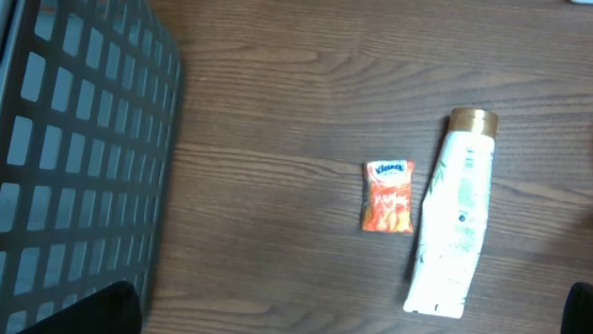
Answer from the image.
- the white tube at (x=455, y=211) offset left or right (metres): 0.109 to the right
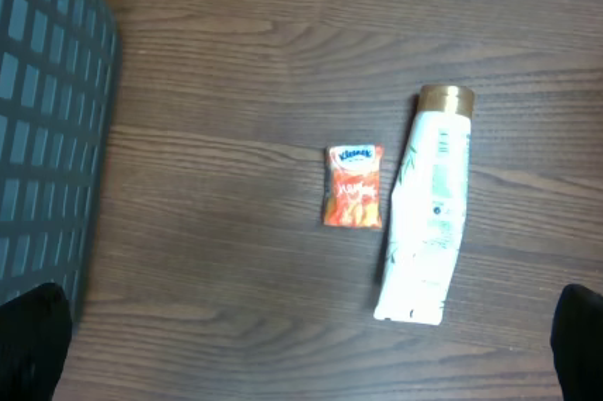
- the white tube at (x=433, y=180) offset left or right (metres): 0.112 to the right
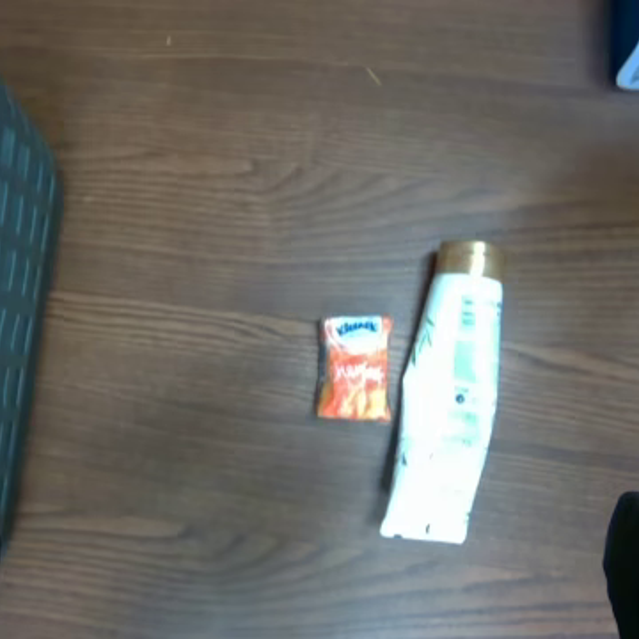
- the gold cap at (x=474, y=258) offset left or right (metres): 0.128 to the right
